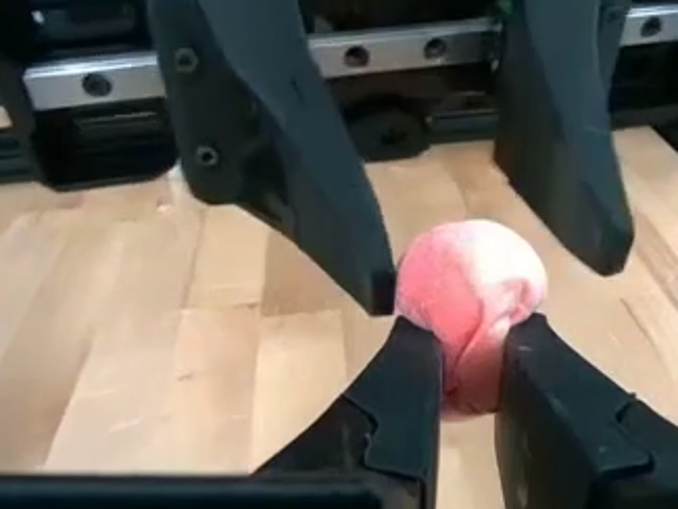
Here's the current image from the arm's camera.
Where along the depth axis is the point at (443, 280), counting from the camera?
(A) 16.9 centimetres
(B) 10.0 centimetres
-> B
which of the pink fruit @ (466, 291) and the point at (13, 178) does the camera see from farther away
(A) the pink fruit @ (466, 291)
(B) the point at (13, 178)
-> B
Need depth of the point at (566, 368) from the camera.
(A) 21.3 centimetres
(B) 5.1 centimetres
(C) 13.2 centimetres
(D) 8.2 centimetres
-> D
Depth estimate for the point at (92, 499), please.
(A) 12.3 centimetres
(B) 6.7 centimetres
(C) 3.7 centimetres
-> C
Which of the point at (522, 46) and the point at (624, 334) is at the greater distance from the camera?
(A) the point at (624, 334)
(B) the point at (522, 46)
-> A
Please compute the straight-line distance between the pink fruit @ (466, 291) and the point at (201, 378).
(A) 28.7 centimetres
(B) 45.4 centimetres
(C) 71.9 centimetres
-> A
